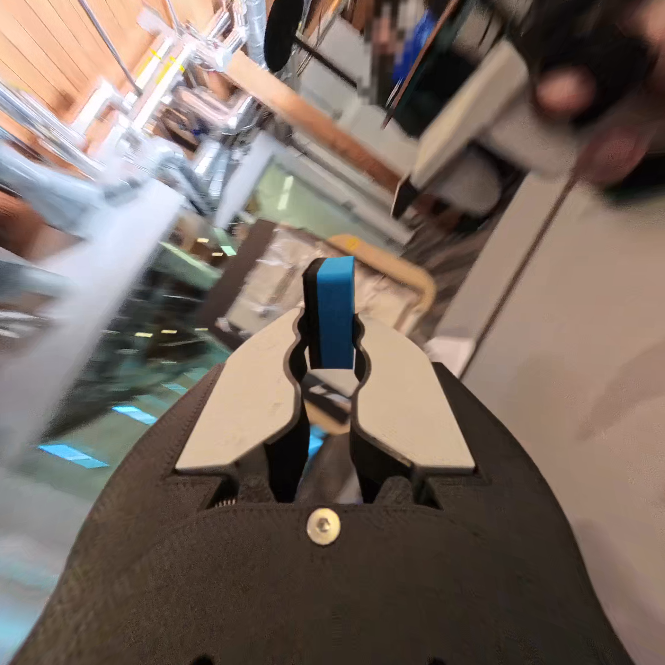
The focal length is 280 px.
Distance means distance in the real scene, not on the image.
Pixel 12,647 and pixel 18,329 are 2.2 metres apart.
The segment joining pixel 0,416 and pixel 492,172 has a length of 3.8 metres.
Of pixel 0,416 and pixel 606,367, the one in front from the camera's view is pixel 606,367.
